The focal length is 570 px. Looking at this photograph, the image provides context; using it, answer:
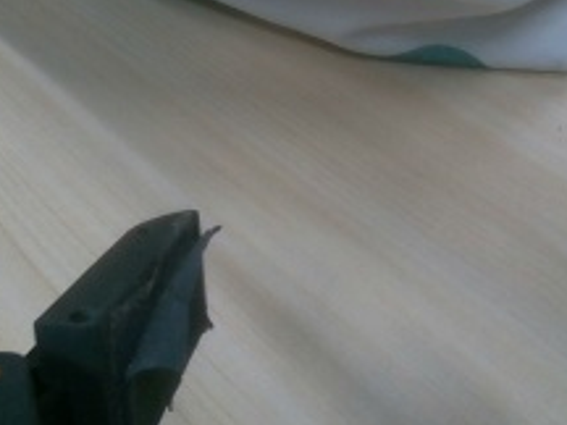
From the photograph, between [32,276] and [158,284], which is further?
[32,276]

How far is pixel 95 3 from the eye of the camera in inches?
8.43

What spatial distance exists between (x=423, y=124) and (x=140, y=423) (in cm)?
12.9

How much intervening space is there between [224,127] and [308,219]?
1.67 inches

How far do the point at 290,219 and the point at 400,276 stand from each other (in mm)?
34

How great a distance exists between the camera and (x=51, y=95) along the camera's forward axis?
0.190 metres

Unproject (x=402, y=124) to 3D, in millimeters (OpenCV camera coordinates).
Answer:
(37, -27, 173)

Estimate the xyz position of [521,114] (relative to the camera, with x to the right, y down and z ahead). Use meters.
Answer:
(0.075, -0.031, 0.172)

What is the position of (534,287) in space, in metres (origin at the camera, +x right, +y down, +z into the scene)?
(0.065, 0.019, 0.141)

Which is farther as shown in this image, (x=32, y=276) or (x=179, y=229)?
(x=32, y=276)

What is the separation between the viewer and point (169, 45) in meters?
0.199

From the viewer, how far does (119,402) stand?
0.069m

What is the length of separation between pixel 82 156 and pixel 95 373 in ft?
0.396

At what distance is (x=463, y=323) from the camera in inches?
5.42

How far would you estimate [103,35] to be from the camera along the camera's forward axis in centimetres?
20.4

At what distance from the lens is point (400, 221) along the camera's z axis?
0.155m

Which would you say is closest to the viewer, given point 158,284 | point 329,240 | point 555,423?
point 158,284

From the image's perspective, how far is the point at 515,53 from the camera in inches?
6.71

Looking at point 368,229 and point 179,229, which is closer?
point 179,229

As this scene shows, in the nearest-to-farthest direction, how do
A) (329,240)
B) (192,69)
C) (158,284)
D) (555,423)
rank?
(158,284) < (555,423) < (329,240) < (192,69)

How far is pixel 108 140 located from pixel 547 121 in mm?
135

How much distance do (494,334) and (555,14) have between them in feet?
0.324

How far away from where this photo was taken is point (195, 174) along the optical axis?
0.169 meters
